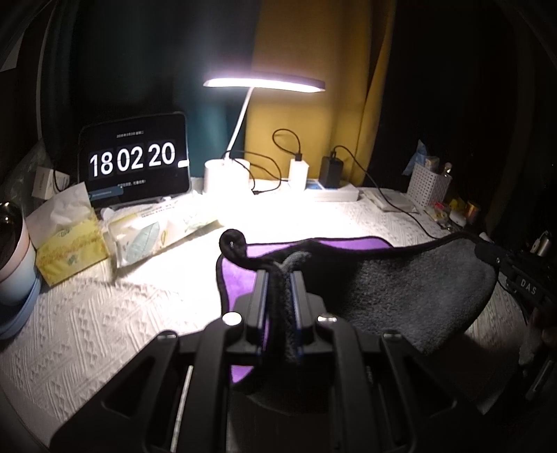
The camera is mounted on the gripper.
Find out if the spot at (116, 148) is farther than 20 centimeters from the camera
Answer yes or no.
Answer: Yes
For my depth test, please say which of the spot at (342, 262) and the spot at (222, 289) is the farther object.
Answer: spot at (222, 289)
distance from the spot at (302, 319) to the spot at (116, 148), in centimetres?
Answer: 44.7
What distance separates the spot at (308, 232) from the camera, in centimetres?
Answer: 36.2
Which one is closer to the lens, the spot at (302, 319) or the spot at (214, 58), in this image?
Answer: spot at (302, 319)
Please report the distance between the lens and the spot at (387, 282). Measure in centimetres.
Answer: 14.3
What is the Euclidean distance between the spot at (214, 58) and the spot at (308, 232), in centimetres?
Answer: 38.9
